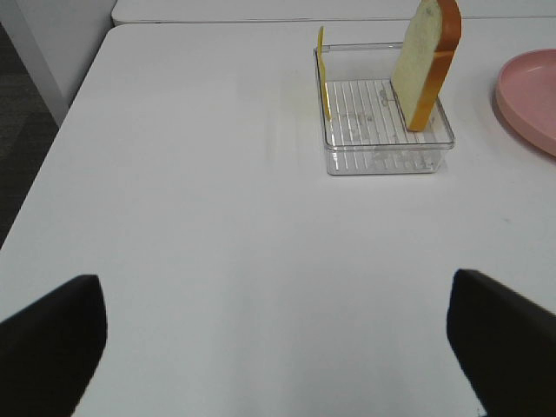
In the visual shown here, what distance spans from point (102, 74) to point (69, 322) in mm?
574

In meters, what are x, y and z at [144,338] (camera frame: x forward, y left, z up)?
(0.362, 0.110, -0.125)

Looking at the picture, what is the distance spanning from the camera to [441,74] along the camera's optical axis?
45.9cm

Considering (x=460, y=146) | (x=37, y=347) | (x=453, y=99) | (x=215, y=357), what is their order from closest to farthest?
(x=37, y=347) → (x=215, y=357) → (x=460, y=146) → (x=453, y=99)

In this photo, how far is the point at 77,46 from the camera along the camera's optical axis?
0.602 metres

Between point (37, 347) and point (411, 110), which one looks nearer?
point (37, 347)

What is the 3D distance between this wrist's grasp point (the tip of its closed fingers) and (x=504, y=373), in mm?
57

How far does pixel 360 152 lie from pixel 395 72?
163mm

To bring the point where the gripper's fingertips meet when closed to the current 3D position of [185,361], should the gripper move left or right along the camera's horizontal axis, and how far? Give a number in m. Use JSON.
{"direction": "left", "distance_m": 0.073}

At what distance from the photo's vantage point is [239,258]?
0.409m

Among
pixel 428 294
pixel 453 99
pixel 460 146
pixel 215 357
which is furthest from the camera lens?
pixel 453 99

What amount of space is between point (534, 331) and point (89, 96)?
591mm

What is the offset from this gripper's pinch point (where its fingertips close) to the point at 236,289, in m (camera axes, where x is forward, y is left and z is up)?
(0.267, 0.036, -0.059)

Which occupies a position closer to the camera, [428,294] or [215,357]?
[215,357]

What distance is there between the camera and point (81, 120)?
543 millimetres

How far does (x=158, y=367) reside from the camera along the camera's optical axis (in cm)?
34.6

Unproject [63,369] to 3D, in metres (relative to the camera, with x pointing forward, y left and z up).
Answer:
(0.099, 0.048, -0.041)

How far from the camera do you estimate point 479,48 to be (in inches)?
24.97

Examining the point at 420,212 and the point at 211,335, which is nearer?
the point at 211,335

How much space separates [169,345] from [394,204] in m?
0.258

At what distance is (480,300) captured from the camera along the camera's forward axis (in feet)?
0.343

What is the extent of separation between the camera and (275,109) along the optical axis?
55.1 cm

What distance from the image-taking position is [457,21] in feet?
1.408

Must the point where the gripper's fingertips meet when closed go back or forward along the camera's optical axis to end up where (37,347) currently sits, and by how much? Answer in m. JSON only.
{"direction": "back", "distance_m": 0.032}

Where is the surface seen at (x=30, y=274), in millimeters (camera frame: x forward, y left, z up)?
(403, 228, -79)

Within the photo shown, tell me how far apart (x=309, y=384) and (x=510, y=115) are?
388 millimetres

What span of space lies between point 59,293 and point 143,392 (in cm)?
27.1
